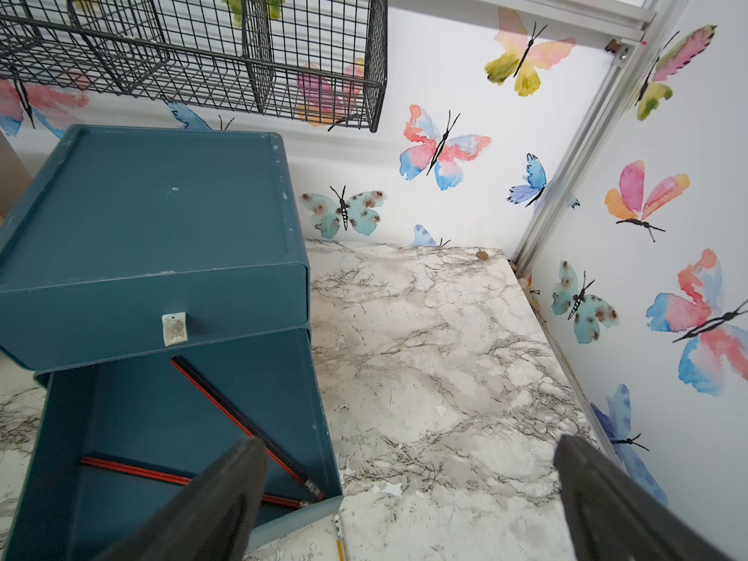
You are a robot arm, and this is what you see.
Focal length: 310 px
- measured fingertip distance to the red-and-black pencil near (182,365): 29 centimeters
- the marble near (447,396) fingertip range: 35 centimeters
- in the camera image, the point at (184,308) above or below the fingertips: above
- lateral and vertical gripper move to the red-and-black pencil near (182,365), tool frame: 21 centimeters to the left, 12 centimeters down
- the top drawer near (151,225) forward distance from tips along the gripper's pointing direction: 16 centimeters
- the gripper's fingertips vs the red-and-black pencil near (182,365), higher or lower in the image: lower
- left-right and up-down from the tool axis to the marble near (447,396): 6 centimeters to the right, 24 centimeters down
